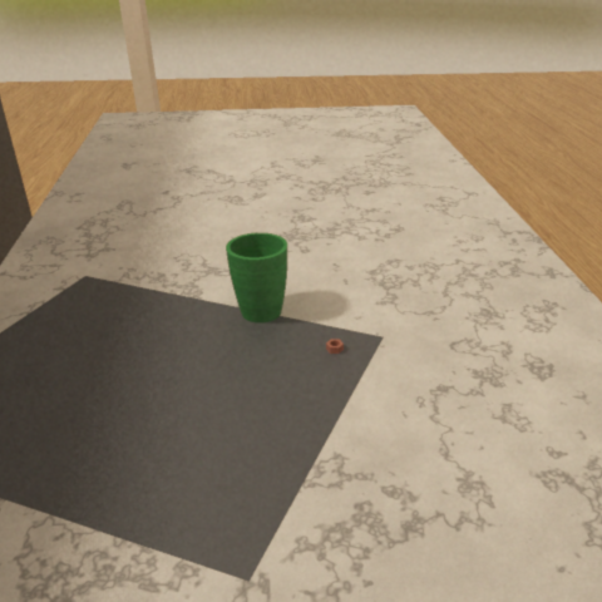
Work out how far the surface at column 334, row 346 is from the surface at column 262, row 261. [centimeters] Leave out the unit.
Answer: 9.6
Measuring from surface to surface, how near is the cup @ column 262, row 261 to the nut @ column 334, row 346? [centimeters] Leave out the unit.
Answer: 6.5
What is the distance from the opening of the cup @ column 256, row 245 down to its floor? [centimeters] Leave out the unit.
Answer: 6.8
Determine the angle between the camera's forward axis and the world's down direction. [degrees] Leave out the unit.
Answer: 59
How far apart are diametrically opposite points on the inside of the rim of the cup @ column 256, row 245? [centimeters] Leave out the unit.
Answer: 4.8
